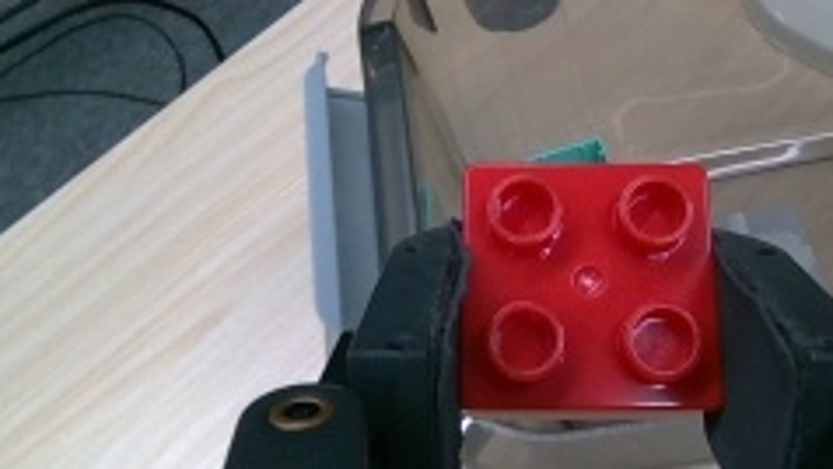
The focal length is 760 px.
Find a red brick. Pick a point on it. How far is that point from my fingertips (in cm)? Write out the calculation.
Where the fingertips would meet: pixel (586, 299), depth ≈ 11.2 cm
Red brick: pixel (586, 295), depth ≈ 9.6 cm
Ahead = object depth - fingertip depth = 9.6 - 11.2 = -1.6 cm
Right of the fingertips ≈ -0.1 cm
Down from the fingertips ≈ -0.1 cm
Distance = √(ahead² + right² + down²) = √((-1.6)² + (-0.1)² + (-0.1)²) = 1.6 cm
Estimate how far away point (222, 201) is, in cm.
34.8
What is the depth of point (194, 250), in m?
0.338
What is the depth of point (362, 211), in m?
0.190
